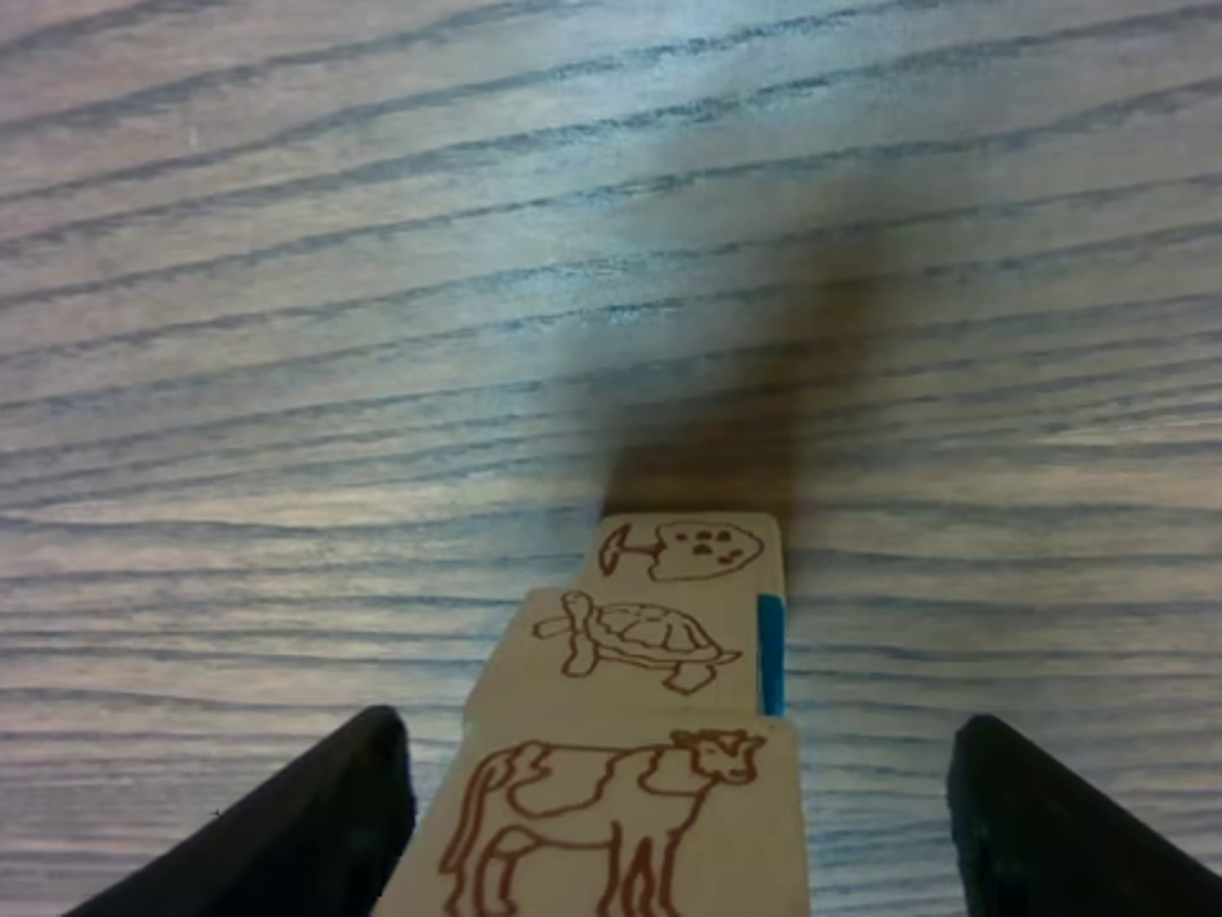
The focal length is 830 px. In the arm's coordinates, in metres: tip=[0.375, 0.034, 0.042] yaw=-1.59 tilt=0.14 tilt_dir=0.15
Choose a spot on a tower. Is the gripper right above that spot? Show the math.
Tower: at (655, 635)
Spot straight below the gripper: (707, 576)
Gap right in the image ≈ -0.006 m
Gap up in the image ≈ 0.012 m (measured parallel to the ground, though from here the point appears below the landing spot)
Image right, in the arm's axes = (cos(yaw), sin(yaw)) = (cos(-1.59), sin(-1.59)) = (-0.019, -1.000)
Image up, in the arm's axes = (-sin(yaw), cos(yaw)) = (1.000, -0.019)
Move = gap right × image right + gap up × image up = -0.006 × (-0.019, -1.000) + 0.012 × (1.000, -0.019) = (0.012, 0.006) m
Goal = tip + move = (0.375, 0.034) + (0.012, 0.006) = (0.387, 0.040) m
Length of the move = √(0.012² + 0.006²) = 0.013 m
Lined up (within 0.02 m)? 0.013 < 0.02, so yes
